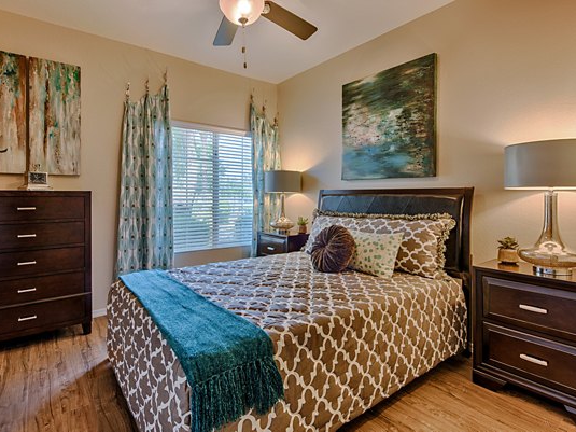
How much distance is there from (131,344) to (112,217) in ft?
6.64

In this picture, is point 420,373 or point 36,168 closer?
point 420,373

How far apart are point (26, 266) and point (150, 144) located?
1.61m

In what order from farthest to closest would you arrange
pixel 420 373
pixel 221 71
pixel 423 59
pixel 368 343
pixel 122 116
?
pixel 221 71
pixel 122 116
pixel 423 59
pixel 420 373
pixel 368 343

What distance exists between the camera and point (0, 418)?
173cm

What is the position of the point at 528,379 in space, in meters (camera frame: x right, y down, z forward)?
(1.43, 0.98, 1.92)

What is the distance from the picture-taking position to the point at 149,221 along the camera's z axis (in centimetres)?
341

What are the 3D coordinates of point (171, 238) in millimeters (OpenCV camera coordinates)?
(-1340, 260, 3605)

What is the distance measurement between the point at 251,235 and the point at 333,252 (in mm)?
2153

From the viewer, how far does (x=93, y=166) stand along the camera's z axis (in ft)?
10.5

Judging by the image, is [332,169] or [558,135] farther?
[332,169]

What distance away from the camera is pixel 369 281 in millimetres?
2168

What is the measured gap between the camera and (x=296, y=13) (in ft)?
9.20

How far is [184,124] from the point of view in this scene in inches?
148

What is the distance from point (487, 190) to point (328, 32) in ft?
6.83

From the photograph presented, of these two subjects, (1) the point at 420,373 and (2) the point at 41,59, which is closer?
(1) the point at 420,373

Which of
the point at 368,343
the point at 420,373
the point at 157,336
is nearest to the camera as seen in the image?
the point at 157,336

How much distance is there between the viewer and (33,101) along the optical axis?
9.35ft

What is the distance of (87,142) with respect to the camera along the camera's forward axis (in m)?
3.15

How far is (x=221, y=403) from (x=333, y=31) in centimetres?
326

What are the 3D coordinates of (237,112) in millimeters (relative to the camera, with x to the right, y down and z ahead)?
(-676, -1372, 4183)

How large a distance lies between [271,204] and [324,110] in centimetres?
146

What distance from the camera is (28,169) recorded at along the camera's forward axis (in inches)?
112
